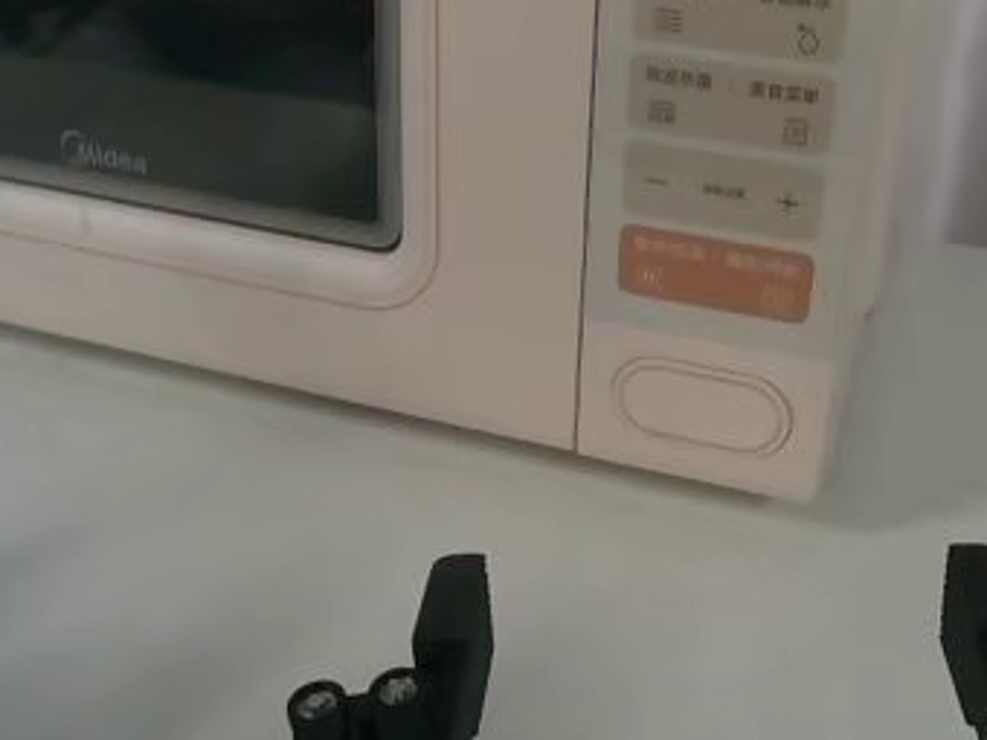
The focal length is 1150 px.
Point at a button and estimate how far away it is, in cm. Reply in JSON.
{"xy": [686, 401], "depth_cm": 36.0}
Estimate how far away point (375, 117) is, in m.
0.359
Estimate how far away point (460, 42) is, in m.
0.338
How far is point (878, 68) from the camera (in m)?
0.312
